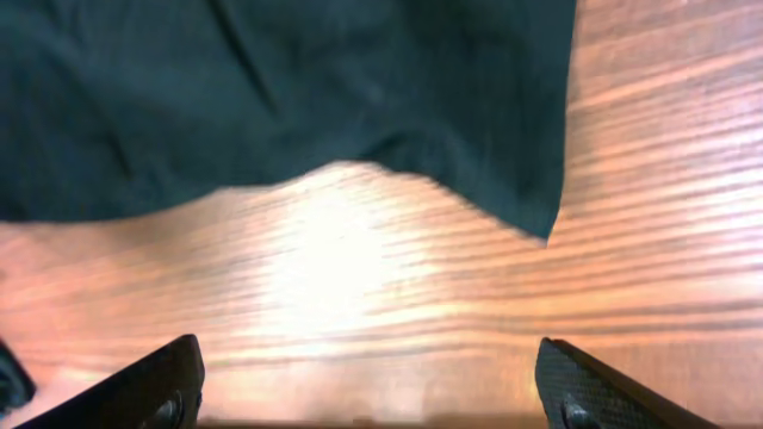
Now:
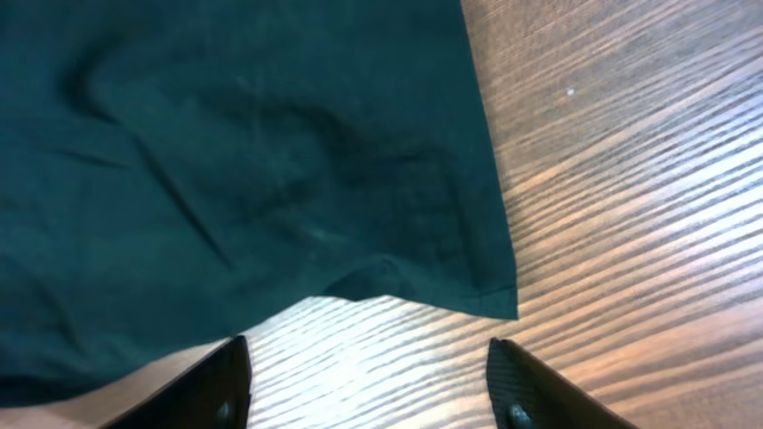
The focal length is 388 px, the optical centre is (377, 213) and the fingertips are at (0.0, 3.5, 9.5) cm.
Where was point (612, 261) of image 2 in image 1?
[656, 200]
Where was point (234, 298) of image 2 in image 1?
[274, 145]
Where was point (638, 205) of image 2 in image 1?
[708, 145]
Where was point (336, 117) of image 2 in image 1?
out of view
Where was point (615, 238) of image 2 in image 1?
[669, 177]
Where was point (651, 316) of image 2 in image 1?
[674, 262]
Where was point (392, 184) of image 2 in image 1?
[462, 58]
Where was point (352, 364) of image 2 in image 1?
[365, 247]
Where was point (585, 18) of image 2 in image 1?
out of view
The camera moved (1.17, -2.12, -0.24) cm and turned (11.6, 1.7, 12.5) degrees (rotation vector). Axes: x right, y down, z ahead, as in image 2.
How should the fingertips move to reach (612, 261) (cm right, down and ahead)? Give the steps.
In image 1: (656, 200)
Lens distortion: small
Corrected for the turn = (656, 200) rotated by (-11.6, -1.7, -12.5) degrees = (638, 220)
Disparity in y = 220 − 261 = -41 px
Pixels from centre = 220 − 213 = 7 px
Depth = (focal length × move down − pixels from centre × move ahead) / disparity = (388 × (-2.12) − 7 × (-0.24)) / (-41) = (-822.56 − (-1.68)) / (-41) = -820.88 / (-41) = 20.0 cm
Right of the camera = (x − centre x) × depth / focal length = (612 − 377) × 20.0 / 388 = 12.1 cm
Down from the camera = (y − centre y) × depth / focal length = (261 − 213) × 20.0 / 388 = 2.5 cm
Offset = (right, down, depth) − fingertips = (12.1, 2.5, 20.0) − (0.0, 3.5, 9.5) = (12.1, -1.0, 10.5) cm
Between the fingers? no
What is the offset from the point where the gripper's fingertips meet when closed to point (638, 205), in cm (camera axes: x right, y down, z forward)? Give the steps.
In image 1: (708, 145)
Lens distortion: small
Corrected for the turn = (708, 145) rotated by (-11.6, -1.7, -12.5) degrees = (666, 160)
Disparity in y = 160 − 205 = -45 px
Pixels from centre = 160 − 213 = -53 px
Depth = (focal length × move down − pixels from centre × move ahead) / disparity = (388 × (-2.12) − (-53) × (-0.24)) / (-45) = (-822.56 − 12.72) / (-45) = -835.28 / (-45) = 18.6 cm
Right of the camera = (x − centre x) × depth / focal length = (638 − 377) × 18.6 / 388 = 12.5 cm
Down from the camera = (y − centre y) × depth / focal length = (205 − 213) × 18.6 / 388 = -0.4 cm
Offset = (right, down, depth) − fingertips = (12.5, -0.4, 18.6) − (0.0, 3.5, 9.5) = (12.5, -3.9, 9.1) cm
Between the fingers? no
